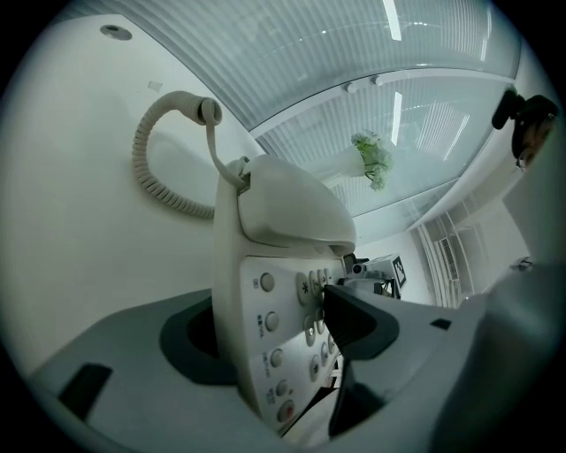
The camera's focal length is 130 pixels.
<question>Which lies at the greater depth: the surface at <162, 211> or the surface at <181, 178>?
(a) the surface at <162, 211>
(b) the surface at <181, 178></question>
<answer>(b)</answer>
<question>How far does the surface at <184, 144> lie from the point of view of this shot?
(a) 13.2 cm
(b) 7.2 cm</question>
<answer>(a)</answer>
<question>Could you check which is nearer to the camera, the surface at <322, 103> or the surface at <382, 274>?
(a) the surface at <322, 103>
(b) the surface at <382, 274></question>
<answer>(b)</answer>
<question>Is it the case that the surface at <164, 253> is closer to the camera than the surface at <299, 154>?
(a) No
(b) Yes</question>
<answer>(b)</answer>
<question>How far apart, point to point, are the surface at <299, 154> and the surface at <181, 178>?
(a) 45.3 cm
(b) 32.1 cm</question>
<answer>(a)</answer>
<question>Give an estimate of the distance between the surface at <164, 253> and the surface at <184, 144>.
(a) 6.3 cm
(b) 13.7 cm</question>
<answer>(b)</answer>
